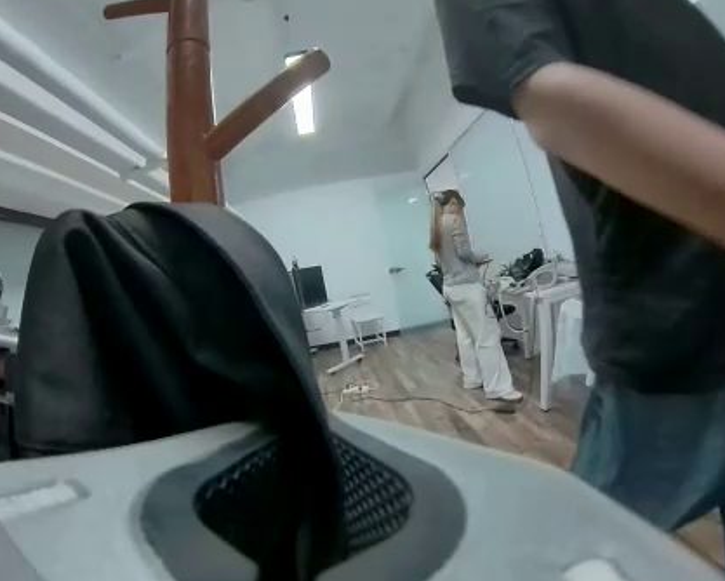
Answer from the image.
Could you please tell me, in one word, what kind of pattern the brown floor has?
Woodgrain
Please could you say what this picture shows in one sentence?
It shows two people in an office-like room, with a brown wooden stand and draped black material in the foreground.
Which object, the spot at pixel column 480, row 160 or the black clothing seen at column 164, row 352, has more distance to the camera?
The spot at pixel column 480, row 160 is the farther one.
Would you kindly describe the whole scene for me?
This is a bright indoor room with white walls, a wood-look floor and a few white tables. A person in white trousers stands in the background wearing something on their head, while another person in a dark short-sleeved top is close to the camera on the right. In the left foreground, a black piece of material hangs near a brown wooden stand with pegs.
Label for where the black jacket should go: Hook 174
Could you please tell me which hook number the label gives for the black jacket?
The label gives hook number 174.
